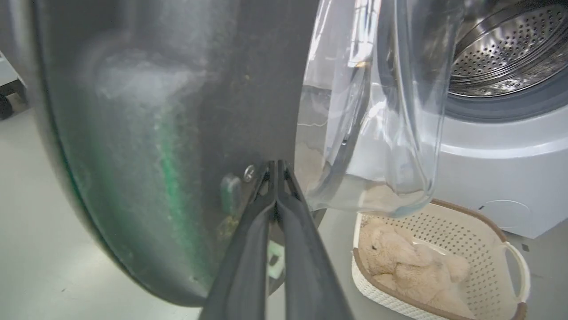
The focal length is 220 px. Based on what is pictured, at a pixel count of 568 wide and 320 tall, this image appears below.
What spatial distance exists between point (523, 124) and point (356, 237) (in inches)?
15.49

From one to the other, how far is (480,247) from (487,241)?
0.074ft

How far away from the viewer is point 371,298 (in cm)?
44.0

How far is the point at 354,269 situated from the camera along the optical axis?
423mm

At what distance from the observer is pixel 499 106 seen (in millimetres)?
404

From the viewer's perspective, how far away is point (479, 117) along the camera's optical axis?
426 mm

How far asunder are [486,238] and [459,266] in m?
0.08

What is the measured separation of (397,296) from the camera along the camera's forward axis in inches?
14.09

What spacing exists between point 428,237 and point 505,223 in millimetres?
209

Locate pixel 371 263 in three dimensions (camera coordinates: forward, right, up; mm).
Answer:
(463, 192, -236)

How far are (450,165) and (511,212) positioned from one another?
20.4cm

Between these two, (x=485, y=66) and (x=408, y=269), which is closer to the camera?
(x=408, y=269)

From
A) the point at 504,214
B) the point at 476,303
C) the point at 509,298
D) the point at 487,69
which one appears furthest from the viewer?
the point at 487,69

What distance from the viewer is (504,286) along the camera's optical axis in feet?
1.23

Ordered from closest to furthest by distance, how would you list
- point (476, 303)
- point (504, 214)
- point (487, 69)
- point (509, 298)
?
point (509, 298), point (476, 303), point (504, 214), point (487, 69)

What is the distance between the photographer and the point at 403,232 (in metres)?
0.52

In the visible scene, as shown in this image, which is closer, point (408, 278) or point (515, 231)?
point (408, 278)

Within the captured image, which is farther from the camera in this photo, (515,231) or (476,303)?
(515,231)

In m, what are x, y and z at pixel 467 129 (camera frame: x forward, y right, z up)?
(0.450, 0.395, 0.053)

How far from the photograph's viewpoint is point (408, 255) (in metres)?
0.43

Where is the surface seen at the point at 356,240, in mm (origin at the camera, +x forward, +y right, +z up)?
(421, 144, -168)

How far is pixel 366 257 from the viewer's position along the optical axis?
1.542 ft

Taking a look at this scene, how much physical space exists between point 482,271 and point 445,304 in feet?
0.45
